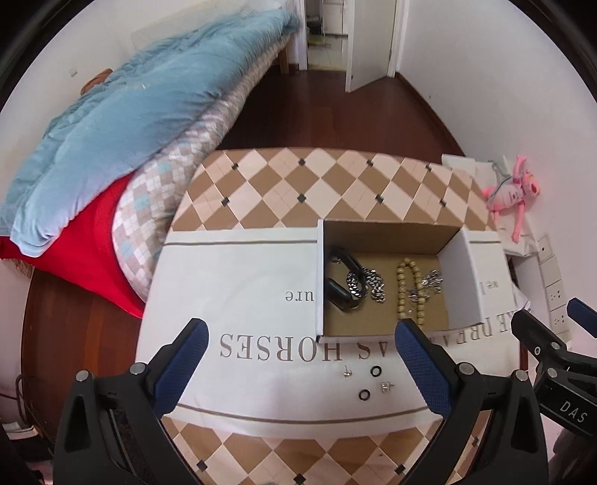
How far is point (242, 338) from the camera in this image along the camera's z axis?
0.256 meters

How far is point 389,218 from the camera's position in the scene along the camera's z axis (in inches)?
12.77

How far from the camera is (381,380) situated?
225 mm

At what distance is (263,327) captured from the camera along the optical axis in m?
0.262

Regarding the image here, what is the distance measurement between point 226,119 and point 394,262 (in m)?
0.555

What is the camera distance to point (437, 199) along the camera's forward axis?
1.121 feet

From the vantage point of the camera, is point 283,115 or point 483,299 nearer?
point 483,299

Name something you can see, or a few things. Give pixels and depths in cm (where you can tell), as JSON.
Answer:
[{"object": "silver trinket", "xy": [430, 280], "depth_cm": 27.4}, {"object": "silver chain", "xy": [369, 285]}, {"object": "tabletop", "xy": [298, 179], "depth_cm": 36.6}, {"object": "black band", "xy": [341, 291]}, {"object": "open cardboard box", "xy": [387, 231], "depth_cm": 25.1}, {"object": "white printed cloth", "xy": [231, 284], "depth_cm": 28.8}]

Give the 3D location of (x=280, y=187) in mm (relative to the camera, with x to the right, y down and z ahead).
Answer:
(-32, -106, 359)

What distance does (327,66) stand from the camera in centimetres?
174.6

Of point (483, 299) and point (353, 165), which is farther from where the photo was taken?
point (353, 165)

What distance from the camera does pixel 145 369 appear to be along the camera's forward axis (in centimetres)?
6.3

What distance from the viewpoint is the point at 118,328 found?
0.685m

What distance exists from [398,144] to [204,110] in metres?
1.058

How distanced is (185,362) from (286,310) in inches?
7.59

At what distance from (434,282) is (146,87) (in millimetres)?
643

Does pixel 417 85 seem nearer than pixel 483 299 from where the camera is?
No

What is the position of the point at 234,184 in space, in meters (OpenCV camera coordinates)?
(-0.112, -0.117, 0.368)
